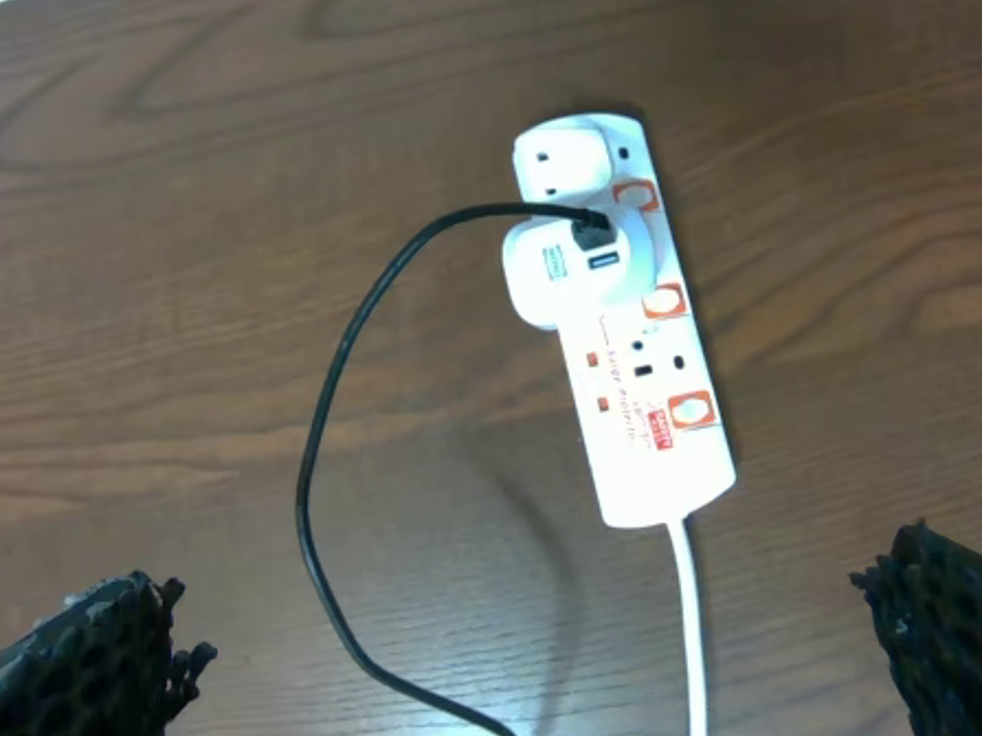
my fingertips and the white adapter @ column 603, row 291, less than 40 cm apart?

Yes

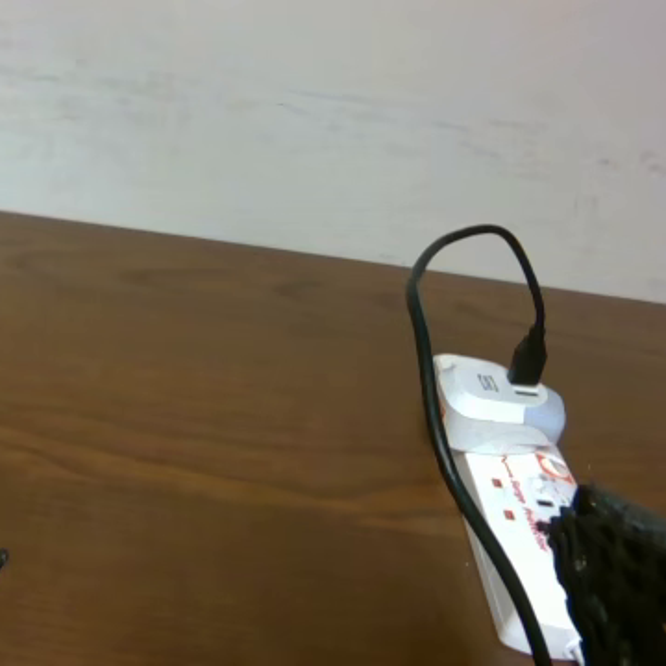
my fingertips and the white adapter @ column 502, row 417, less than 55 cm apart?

Yes

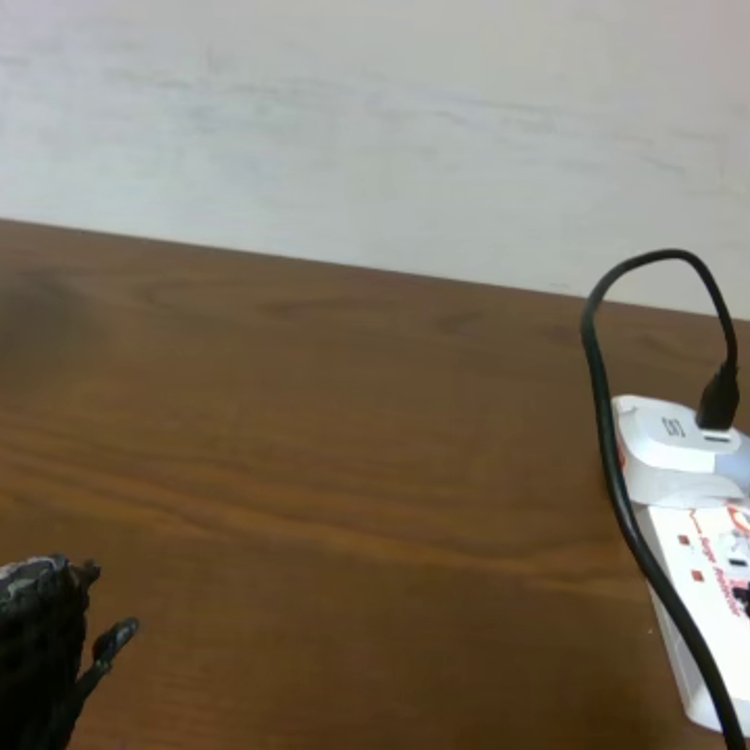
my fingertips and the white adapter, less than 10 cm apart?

No

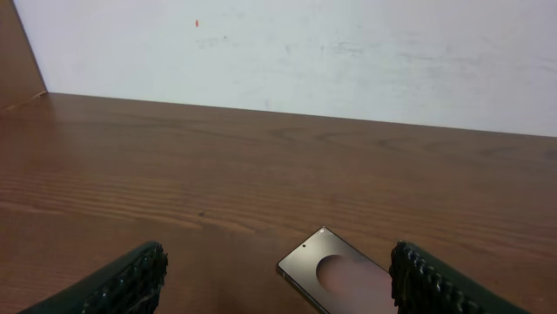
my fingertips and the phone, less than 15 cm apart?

No

